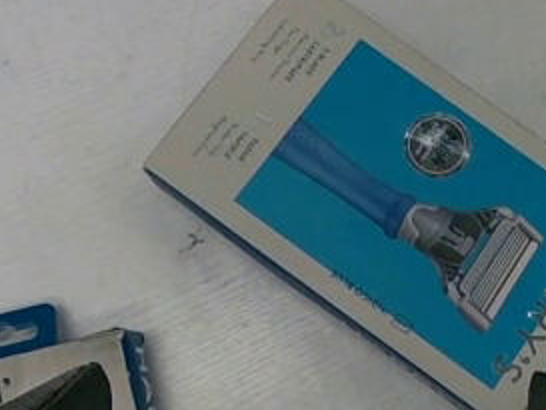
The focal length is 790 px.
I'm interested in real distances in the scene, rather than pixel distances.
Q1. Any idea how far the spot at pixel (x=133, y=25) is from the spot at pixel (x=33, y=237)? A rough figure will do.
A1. 11 centimetres

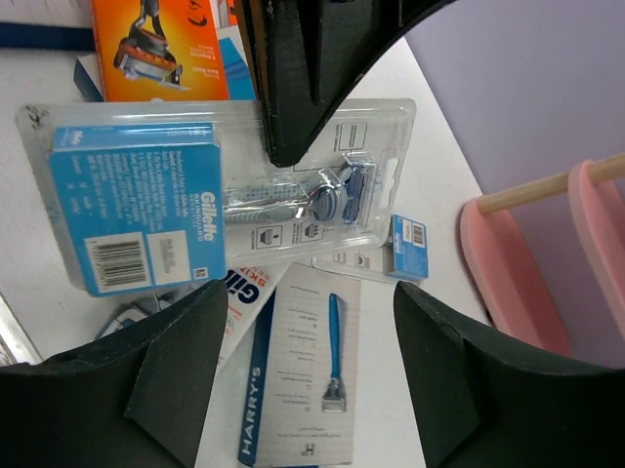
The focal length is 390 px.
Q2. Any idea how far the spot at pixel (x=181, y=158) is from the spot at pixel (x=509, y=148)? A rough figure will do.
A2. 66 centimetres

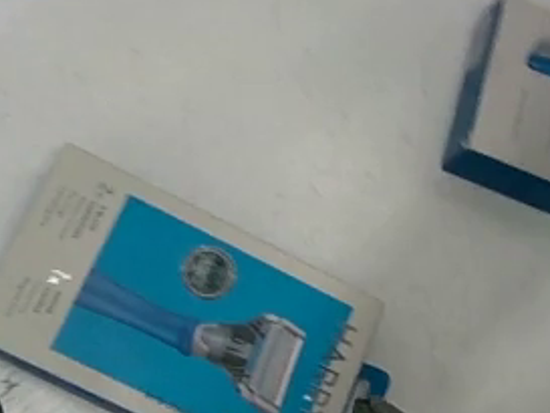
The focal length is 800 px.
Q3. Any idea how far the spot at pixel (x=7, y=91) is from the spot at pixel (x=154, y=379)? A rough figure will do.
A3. 18 centimetres

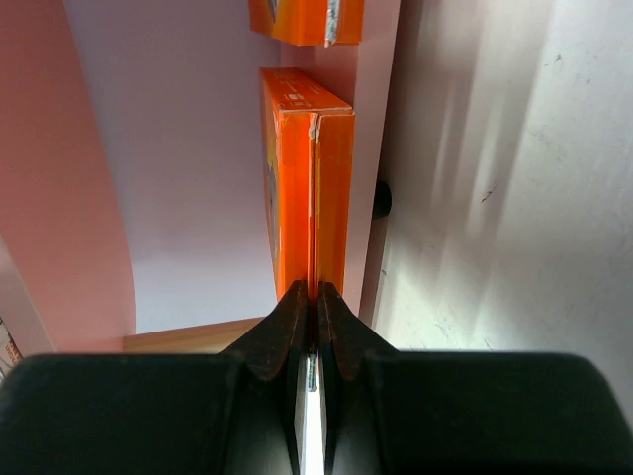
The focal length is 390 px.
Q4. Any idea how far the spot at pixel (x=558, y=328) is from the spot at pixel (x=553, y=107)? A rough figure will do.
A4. 6 centimetres

